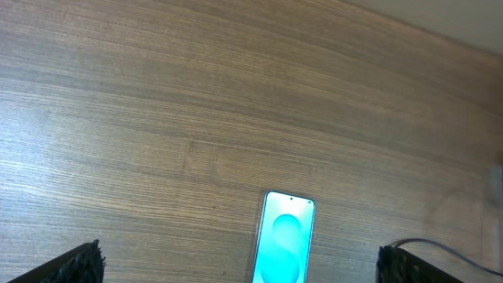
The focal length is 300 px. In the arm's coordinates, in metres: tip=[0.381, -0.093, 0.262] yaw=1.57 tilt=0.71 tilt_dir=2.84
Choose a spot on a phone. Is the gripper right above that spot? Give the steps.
Phone: at (285, 232)
Going straight down, the gripper lands at: (188, 232)
Error right in the picture ≈ 0.122 m
Error up in the picture ≈ 0.000 m
Picture right, in the arm's axes = (cos(yaw), sin(yaw)) = (cos(1.57), sin(1.57)) = (0.001, 1.000)
Picture up, in the arm's axes = (-sin(yaw), cos(yaw)) = (-1.000, 0.001)
Move = error right * picture right + error up * picture up = 0.122 * (0.001, 1.000) + 0.000 * (-1.000, 0.001) = (0.000, 0.122) m
Target = tip + move = (0.381, -0.093) + (0.000, 0.122) = (0.381, 0.029) m
Distance to move = sqrt(0.000^2 + 0.122^2) = 0.122 m
Lined up (within 0.02 m)? 0.122 >= 0.02, so no
